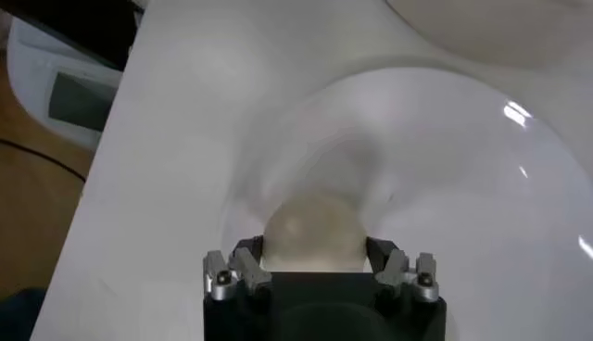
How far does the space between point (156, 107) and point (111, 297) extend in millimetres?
167

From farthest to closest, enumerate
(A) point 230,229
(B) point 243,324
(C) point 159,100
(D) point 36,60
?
(D) point 36,60 > (C) point 159,100 > (A) point 230,229 > (B) point 243,324

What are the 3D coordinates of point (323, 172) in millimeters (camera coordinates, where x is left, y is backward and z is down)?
(-21, -261, 1)

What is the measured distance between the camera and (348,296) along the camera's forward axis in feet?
0.477

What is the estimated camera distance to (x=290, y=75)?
0.276 m

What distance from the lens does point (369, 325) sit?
0.403 ft

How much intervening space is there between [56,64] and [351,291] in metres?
0.969

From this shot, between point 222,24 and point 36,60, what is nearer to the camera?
point 222,24

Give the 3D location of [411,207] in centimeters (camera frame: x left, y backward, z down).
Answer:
(-9.7, -26.3, 3.1)

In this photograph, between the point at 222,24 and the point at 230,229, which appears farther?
the point at 222,24

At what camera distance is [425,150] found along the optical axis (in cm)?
26.5

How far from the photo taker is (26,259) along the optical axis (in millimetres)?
980

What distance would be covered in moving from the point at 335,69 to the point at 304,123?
6.5cm

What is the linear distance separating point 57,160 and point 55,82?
0.284 metres

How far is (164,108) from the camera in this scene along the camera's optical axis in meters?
0.271

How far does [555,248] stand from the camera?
0.258m

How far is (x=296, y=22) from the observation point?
281mm
